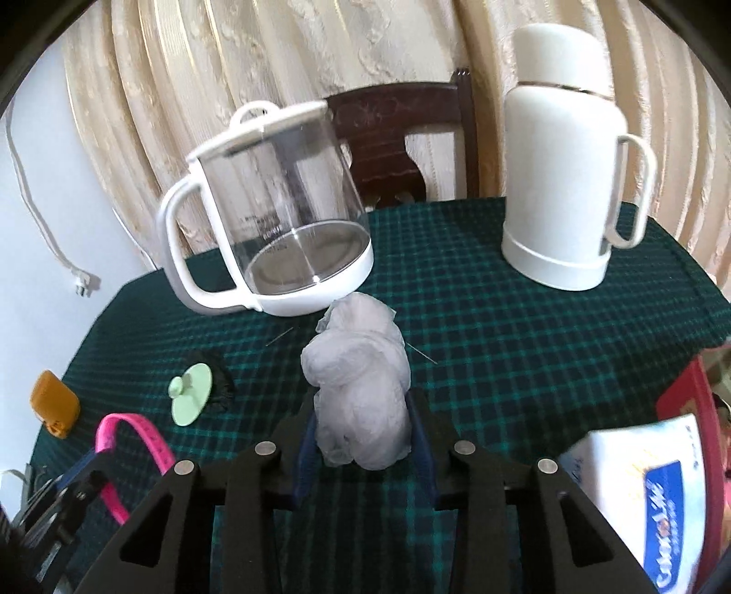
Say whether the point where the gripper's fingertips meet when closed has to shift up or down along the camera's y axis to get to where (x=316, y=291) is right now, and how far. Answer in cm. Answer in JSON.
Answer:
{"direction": "up", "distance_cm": 6.4}

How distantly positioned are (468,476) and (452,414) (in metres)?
0.108

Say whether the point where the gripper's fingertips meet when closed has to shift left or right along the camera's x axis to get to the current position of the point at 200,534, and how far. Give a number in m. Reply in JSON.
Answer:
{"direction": "left", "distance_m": 0.045}

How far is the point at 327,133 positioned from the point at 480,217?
0.230m

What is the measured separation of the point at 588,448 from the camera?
91 mm

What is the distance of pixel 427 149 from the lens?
0.471m

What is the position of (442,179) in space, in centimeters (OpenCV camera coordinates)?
(15.5, -29.4, 51.5)

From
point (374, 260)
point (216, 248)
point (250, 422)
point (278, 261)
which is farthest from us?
point (216, 248)

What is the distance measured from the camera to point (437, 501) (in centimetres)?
6.4

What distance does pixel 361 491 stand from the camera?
0.474 feet

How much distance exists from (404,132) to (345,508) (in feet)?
1.841

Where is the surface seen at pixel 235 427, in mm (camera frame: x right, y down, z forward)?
(-103, 82, 191)

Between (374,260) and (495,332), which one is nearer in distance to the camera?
(495,332)

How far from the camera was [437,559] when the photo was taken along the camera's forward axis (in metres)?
0.107

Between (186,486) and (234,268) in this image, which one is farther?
(234,268)

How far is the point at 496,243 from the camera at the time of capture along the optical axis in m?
0.288

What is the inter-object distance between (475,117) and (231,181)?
1.479ft

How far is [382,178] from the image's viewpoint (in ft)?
1.652

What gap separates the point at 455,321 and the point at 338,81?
1.633 feet

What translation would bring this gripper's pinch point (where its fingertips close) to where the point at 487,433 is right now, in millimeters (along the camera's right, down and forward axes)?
(73, 32, 24)

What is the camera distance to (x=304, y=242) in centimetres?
22.9

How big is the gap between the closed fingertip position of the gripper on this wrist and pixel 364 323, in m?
0.036

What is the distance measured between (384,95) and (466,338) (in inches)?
18.39

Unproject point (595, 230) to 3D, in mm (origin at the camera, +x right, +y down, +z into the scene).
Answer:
(193, -78, 171)

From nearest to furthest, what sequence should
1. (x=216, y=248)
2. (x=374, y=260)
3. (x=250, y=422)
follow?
1. (x=250, y=422)
2. (x=374, y=260)
3. (x=216, y=248)

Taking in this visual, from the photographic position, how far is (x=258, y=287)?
25.3 centimetres
